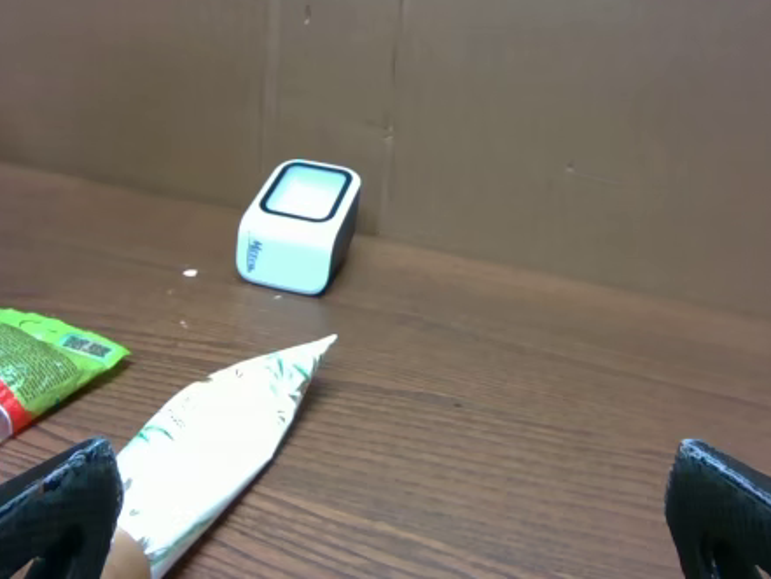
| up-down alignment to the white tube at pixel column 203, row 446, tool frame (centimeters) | down 14 |
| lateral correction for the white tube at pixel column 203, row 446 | left |
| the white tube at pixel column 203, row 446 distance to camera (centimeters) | 29 |
